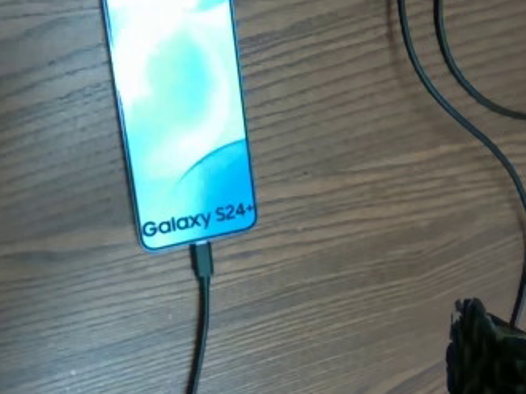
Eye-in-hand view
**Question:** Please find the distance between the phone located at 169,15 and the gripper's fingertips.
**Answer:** 0.232 m

